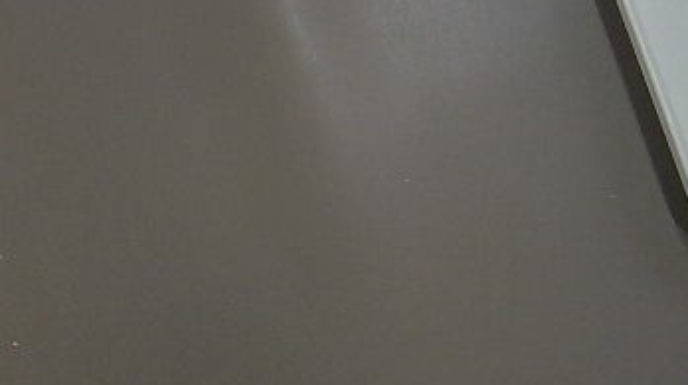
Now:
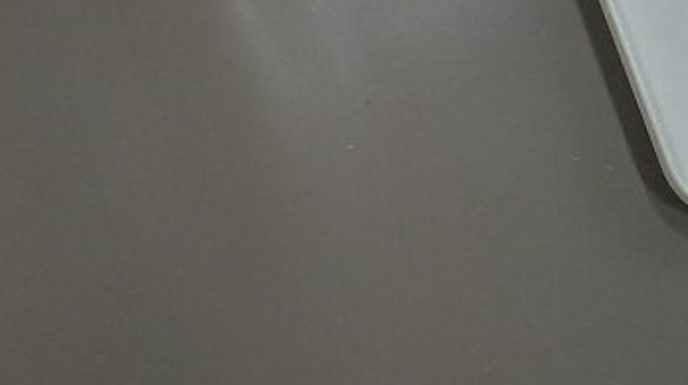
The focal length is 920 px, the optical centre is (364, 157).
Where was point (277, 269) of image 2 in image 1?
[341, 291]
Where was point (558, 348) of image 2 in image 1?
[595, 370]
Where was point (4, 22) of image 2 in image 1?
[97, 59]
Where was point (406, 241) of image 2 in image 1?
[457, 268]
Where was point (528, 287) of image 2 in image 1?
[569, 313]
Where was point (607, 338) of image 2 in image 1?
[640, 362]
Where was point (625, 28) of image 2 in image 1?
[658, 76]
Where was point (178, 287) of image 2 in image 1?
[252, 304]
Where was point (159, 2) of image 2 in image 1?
[235, 44]
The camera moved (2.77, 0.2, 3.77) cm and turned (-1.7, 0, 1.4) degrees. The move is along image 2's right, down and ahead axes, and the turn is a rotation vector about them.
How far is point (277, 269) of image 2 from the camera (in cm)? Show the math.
In image 1: (341, 291)
Lens distortion: small
Without the rotation = (341, 291) rotated by (1.7, 0, -1.4) degrees = (344, 264)
Shift in x = 344 - 277 = 67 px
Pixels from centre = 344 - 364 = -20 px
Depth = (focal length × move right - pixels from centre × move ahead) / shift = (920 × 2.77 - (-20) × 3.77) / 67 = (2548.4 - (-75.4)) / 67 = 2623.8 / 67 = 39.2 cm
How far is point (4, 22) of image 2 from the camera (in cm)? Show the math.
In image 1: (97, 59)
Lens distortion: small
Without the rotation = (97, 59) rotated by (1.7, 0, -1.4) degrees = (93, 38)
Shift in x = 93 - 4 = 89 px
Pixels from centre = 93 - 364 = -271 px
Depth = (focal length × move right - pixels from centre × move ahead) / shift = (920 × 2.77 - (-271) × 3.77) / 89 = (2548.4 - (-1021.67)) / 89 = 3570.07 / 89 = 40.1 cm
